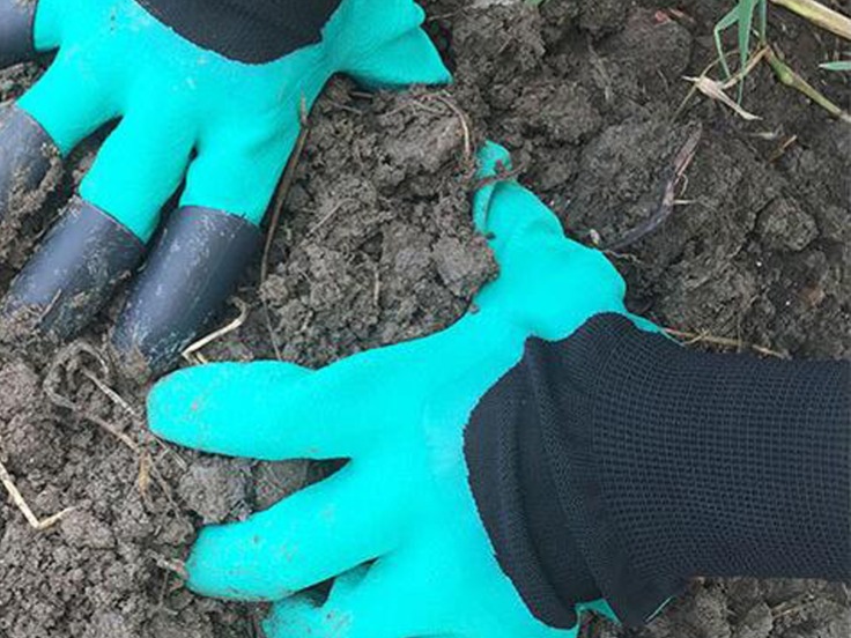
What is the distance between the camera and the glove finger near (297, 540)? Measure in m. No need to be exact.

0.73 m

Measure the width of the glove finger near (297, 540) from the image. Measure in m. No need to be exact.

0.03 m

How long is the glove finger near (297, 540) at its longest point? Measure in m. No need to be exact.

0.08 m

